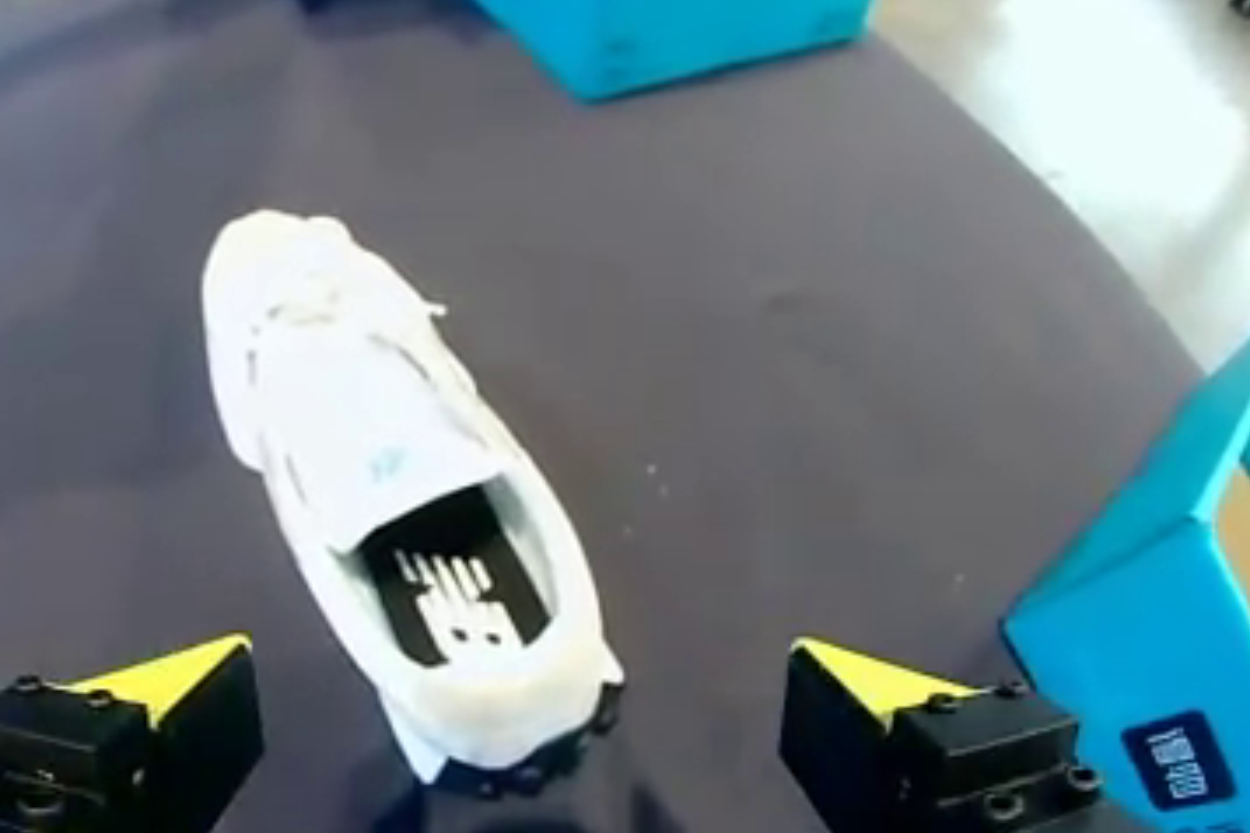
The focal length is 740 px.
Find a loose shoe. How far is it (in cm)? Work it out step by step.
Pixel: (393, 470)
Edge pixels: (291, 554), (511, 431)
Apparent span = sqrt((511 - 291)**2 + (554 - 431)**2) = 252 px
Real span ~ 8.7 cm
Distance from the camera = focal length * real span / apparent span = 740 * 8.7 / 252 = 25.5 cm
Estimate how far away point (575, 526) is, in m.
0.329
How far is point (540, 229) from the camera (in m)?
0.422
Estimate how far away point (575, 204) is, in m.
0.433
